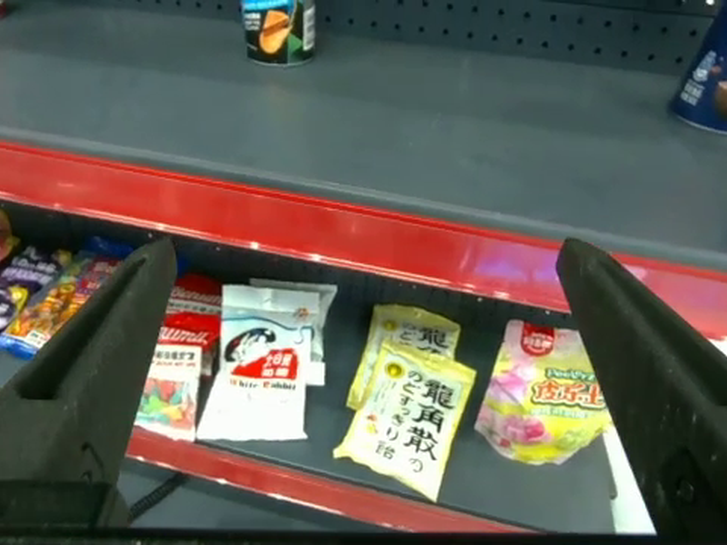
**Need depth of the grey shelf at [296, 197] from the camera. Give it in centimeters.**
approx. 30.5 centimeters

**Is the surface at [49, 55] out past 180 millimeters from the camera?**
yes

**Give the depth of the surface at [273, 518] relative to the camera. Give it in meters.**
approx. 0.941 meters

